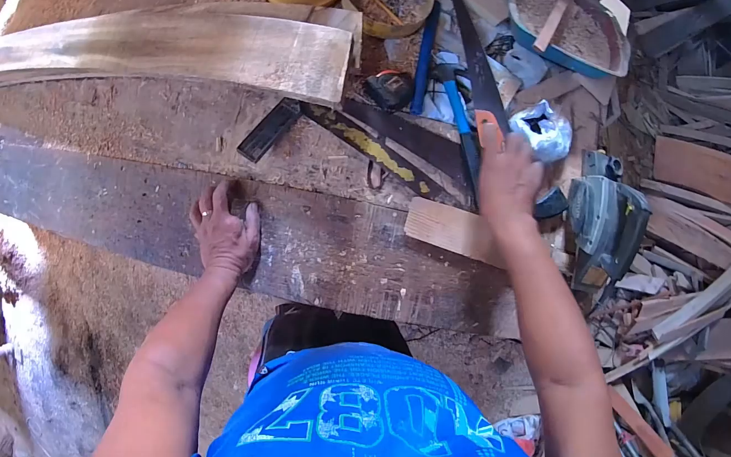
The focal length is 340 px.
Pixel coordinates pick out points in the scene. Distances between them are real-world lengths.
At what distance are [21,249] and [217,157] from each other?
66.65 inches

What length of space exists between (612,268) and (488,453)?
439 millimetres

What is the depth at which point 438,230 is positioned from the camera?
543mm

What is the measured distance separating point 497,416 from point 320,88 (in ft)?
5.058

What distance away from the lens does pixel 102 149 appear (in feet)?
1.688

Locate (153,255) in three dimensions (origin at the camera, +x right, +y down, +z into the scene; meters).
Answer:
(-0.377, 0.047, 0.526)

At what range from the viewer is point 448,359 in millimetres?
1331

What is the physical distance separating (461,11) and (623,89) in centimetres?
151.7

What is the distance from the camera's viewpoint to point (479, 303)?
57.0cm

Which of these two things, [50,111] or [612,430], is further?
[50,111]

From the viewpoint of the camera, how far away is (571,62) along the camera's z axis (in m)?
0.511

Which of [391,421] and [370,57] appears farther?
[370,57]

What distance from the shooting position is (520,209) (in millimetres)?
432

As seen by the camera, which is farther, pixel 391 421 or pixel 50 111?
pixel 50 111

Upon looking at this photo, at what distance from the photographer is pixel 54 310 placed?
1.203 meters

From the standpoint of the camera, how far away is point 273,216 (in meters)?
0.545

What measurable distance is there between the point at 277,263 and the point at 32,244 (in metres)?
1.696

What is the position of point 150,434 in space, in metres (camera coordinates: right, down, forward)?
(-0.163, 0.160, 0.190)

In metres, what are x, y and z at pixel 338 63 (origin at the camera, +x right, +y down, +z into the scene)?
(-0.033, -0.220, 0.419)

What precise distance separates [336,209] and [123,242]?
406mm

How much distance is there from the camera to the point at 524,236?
421 mm
